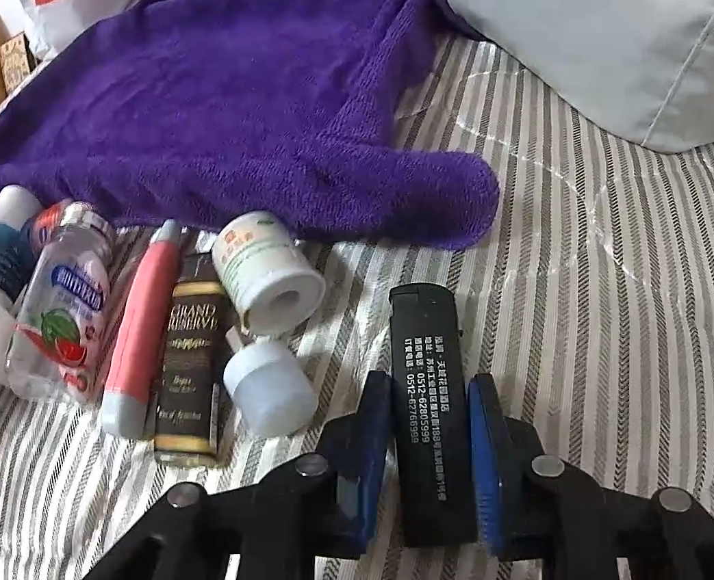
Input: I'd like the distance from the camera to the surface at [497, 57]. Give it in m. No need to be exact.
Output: 0.22 m.
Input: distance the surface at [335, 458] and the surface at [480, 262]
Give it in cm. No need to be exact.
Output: 9 cm.
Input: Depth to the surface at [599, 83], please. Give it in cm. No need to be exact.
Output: 16 cm.
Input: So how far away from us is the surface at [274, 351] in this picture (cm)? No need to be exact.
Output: 12 cm.
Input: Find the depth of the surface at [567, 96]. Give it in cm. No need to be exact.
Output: 19 cm.
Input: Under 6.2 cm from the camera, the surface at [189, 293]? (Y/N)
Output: N.
